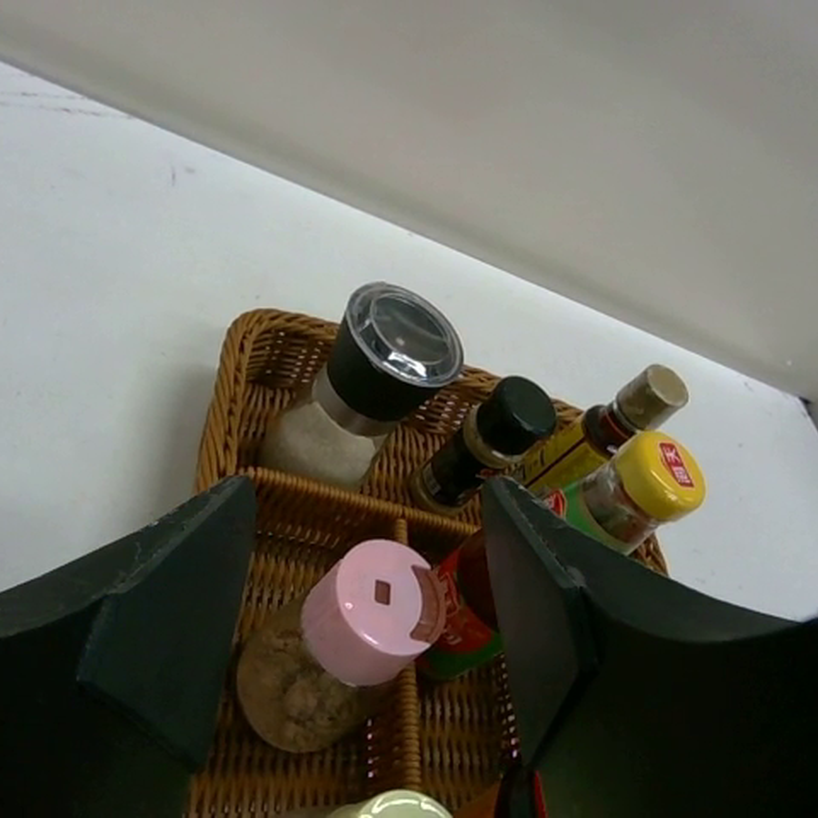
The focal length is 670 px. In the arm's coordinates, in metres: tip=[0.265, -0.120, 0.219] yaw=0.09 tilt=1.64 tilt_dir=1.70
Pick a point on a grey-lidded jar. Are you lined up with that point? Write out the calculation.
Grey-lidded jar: pixel (391, 350)
Going straight down, the gripper lands at: (148, 754)
Error right in the image ≈ 0.042 m
Error up in the image ≈ 0.138 m
Image right, in the arm's axes = (cos(yaw), sin(yaw)) = (cos(0.09), sin(0.09)) = (0.996, 0.090)
Image up, in the arm's axes = (-sin(yaw), cos(yaw)) = (-0.090, 0.996)
Move = error right · image right + error up · image up = 0.042 · (0.996, 0.090) + 0.138 · (-0.090, 0.996) = (0.029, 0.141) m
Target = tip + move = (0.265, -0.120) + (0.029, 0.141) = (0.294, 0.021) m
Distance to move = √(0.029² + 0.141²) = 0.144 m
Lined up (within 0.02 m)? 0.144 ≥ 0.02, so no
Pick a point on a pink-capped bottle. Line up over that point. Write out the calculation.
Pink-capped bottle: pixel (374, 610)
Going straight down, the gripper lands at: (148, 754)
Error right in the image ≈ 0.048 m
Error up in the image ≈ 0.025 m
Image right, in the arm's axes = (cos(yaw), sin(yaw)) = (cos(0.09), sin(0.09)) = (0.996, 0.090)
Image up, in the arm's axes = (-sin(yaw), cos(yaw)) = (-0.090, 0.996)
Move = error right · image right + error up · image up = 0.048 · (0.996, 0.090) + 0.025 · (-0.090, 0.996) = (0.046, 0.029) m
Target = tip + move = (0.265, -0.120) + (0.046, 0.029) = (0.311, -0.091) m
Distance to move = √(0.046² + 0.029²) = 0.054 m
Already lined up (within 0.02 m)? 0.054 ≥ 0.02, so no
